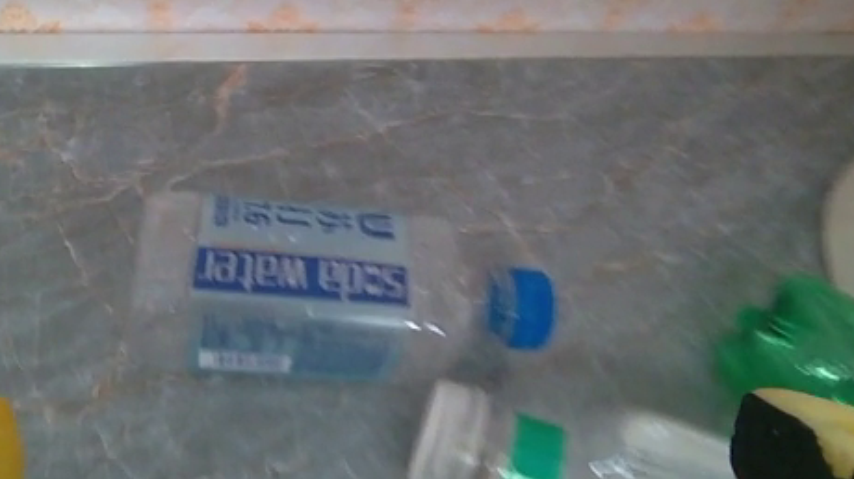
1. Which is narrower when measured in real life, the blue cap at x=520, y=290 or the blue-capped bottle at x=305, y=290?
The blue cap.
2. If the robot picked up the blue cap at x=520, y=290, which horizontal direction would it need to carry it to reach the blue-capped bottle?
Left.
